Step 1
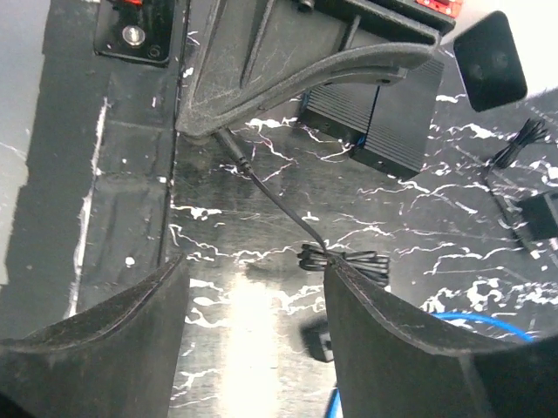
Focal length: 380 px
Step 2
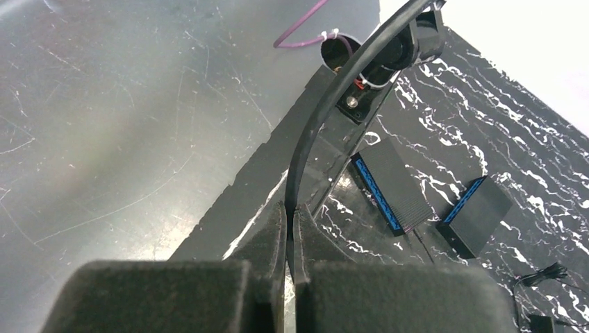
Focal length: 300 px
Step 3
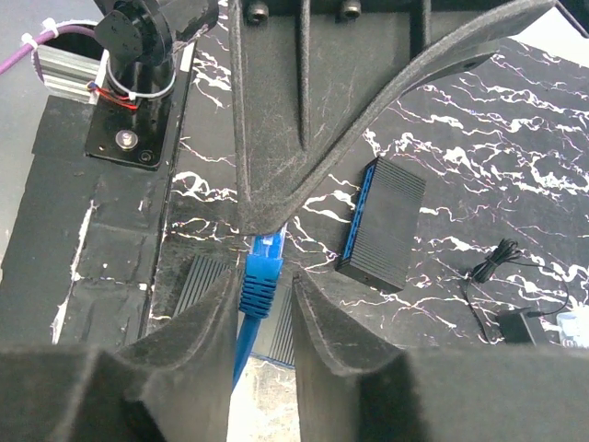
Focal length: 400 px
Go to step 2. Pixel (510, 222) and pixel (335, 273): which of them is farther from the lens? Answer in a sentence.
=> That's pixel (510, 222).
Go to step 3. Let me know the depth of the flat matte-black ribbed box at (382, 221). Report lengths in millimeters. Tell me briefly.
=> 430 millimeters or so.
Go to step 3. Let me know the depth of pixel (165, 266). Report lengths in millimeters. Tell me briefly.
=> 356 millimeters.
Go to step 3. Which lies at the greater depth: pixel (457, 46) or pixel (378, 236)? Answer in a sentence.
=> Pixel (378, 236) is further away.
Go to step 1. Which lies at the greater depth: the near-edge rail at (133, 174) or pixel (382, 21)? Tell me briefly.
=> The near-edge rail at (133, 174), I'd say.
